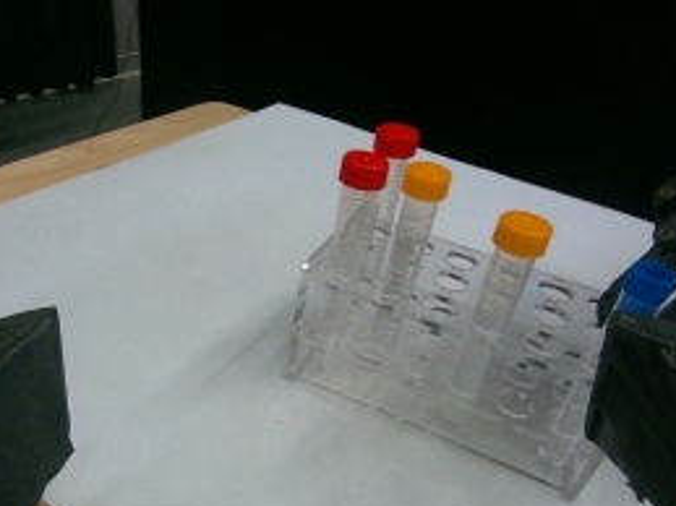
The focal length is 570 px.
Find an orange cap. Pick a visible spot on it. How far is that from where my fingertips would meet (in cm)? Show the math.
Where the fingertips would meet: at (322, 351), depth: about 11.4 cm
Orange cap: at (520, 236), depth: about 21.9 cm
Forward = object depth - fingertip depth = 21.9 - 11.4 = 10.5 cm
Right of the fingertips: about 8.6 cm
Down from the fingertips: about -3.8 cm
Distance = sqrt(forward^2 + right^2 + down^2) = sqrt(10.5^2 + 8.6^2 + (-3.8)^2) = 14.1 cm
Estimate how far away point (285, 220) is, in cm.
45.6
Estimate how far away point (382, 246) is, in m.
0.292
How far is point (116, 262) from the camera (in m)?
0.387
